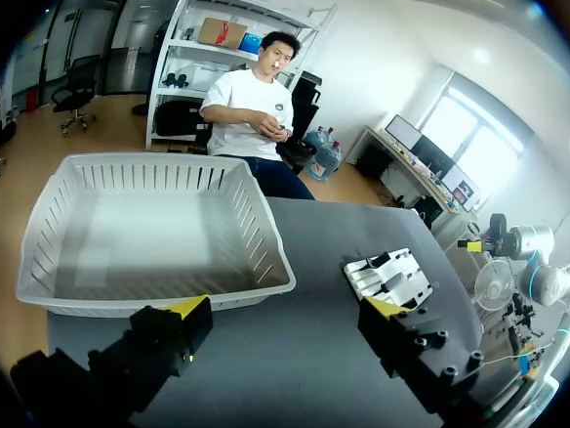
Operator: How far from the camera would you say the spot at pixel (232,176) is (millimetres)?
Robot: about 360mm
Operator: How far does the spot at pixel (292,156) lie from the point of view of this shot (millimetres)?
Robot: about 1102mm
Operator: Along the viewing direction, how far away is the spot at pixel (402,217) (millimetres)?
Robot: about 703mm
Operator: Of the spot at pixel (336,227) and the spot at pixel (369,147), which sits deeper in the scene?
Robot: the spot at pixel (369,147)
